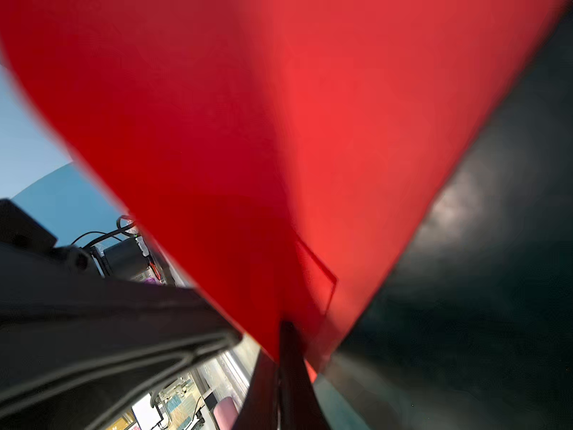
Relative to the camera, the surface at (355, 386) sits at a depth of 70 mm.
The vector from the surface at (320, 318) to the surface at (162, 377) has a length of 45 mm.
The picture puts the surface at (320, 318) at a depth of 68 mm.
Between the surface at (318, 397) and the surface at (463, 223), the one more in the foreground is the surface at (463, 223).
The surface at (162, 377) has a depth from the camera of 65 mm.
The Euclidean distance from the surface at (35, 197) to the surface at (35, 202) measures 12 mm.
